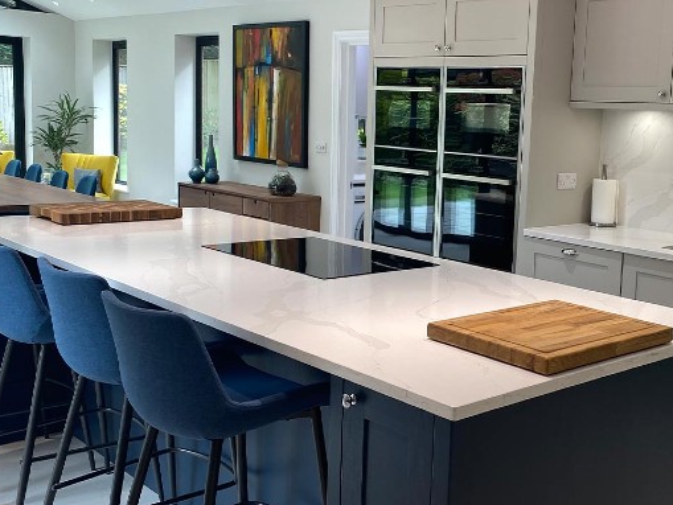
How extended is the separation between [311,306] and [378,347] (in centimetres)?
45

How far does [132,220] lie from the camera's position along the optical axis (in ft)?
13.7

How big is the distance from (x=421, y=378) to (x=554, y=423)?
390 millimetres

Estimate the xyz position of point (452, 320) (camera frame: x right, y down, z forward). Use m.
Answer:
(0.30, 0.18, 2.36)

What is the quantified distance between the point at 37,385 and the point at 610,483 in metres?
1.99

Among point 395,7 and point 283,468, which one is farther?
point 395,7

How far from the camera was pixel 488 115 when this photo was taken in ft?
16.3

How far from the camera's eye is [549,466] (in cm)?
215

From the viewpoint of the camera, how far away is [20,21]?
420 inches

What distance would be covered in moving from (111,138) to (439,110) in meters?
6.74

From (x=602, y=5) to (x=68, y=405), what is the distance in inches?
131

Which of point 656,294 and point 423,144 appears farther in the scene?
point 423,144

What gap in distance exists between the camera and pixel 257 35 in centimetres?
784

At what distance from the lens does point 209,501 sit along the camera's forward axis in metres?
2.47

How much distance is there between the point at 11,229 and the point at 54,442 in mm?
997

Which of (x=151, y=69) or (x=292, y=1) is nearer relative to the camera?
(x=292, y=1)

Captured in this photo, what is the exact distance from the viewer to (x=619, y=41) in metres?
4.61

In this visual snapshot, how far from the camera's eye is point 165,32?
921 cm

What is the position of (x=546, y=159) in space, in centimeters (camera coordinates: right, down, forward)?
(114, -50, 488)

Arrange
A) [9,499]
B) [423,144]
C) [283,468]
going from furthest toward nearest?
[423,144]
[9,499]
[283,468]

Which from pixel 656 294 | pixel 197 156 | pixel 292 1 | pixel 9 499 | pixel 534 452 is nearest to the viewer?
pixel 534 452

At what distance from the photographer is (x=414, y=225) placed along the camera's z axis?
18.0ft

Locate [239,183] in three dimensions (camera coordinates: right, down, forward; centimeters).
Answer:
(-89, -64, 830)
